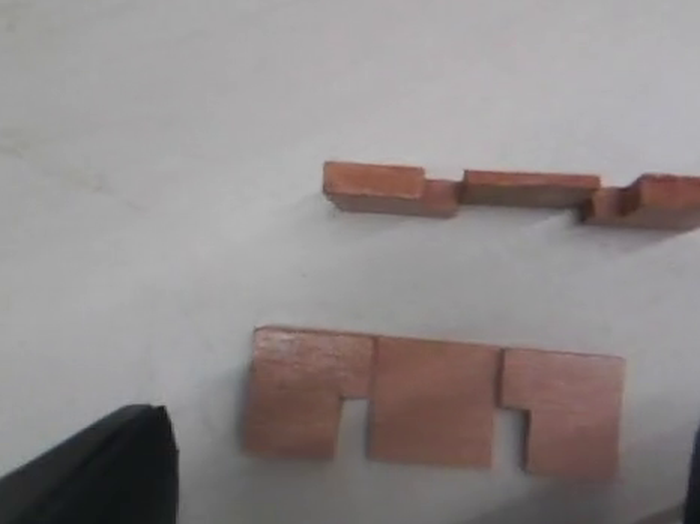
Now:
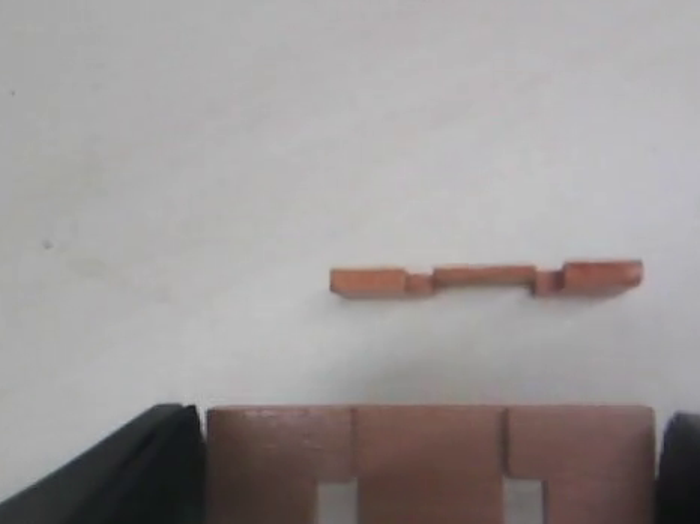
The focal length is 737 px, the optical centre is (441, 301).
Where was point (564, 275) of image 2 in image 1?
[638, 192]
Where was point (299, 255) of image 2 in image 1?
[279, 148]
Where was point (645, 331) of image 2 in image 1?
out of view
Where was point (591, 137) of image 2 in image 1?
[675, 17]
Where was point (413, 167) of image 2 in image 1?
[437, 40]
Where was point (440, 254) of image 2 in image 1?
[465, 160]
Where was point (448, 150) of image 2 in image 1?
[485, 21]
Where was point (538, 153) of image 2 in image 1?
[604, 34]
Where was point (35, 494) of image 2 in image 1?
on the gripper
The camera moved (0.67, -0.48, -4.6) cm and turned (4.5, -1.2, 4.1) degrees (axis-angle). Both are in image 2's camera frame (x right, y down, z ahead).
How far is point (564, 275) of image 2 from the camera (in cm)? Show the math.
Same point in image 1: (638, 192)
Lens distortion: small
With the camera's turn undone = (638, 192) rotated by (-4.5, 1.2, -4.1) degrees = (646, 236)
Parallax in x = 646 − 564 = 82 px
Pixels from centre = 646 − 441 = 205 px
Depth = (focal length × move right − pixels from centre × move ahead) / parallax = (737 × 0.67 − 205 × (-4.6)) / 82 = (493.79 − (-943)) / 82 = 1436.79 / 82 = 17.5 cm
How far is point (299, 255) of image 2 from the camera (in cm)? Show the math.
Same point in image 1: (279, 148)
Lens distortion: small
With the camera's turn undone = (279, 148) rotated by (-4.5, 1.2, -4.1) degrees = (289, 219)
Parallax in y = 219 − 255 = -36 px
Pixels from centre = 219 − 301 = -82 px
Depth = (focal length × move down − pixels from centre × move ahead) / parallax = (737 × (-0.48) − (-82) × (-4.6)) / (-36) = (-353.76 − 377.2) / (-36) = -730.96 / (-36) = 20.3 cm
